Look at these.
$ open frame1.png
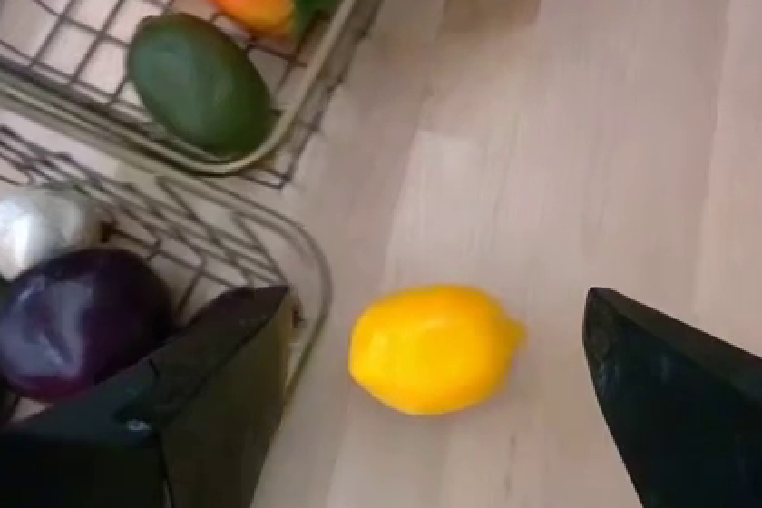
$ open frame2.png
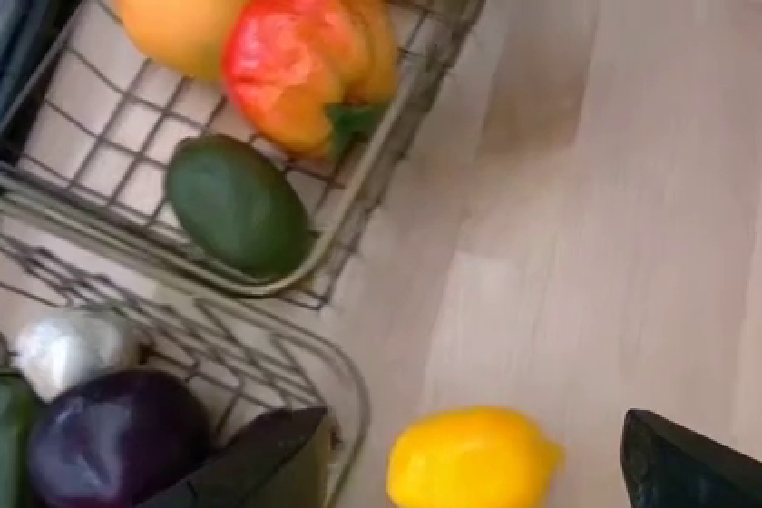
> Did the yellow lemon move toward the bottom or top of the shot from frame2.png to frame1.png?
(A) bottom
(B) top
B
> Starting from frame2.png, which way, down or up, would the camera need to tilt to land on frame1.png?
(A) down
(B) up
A
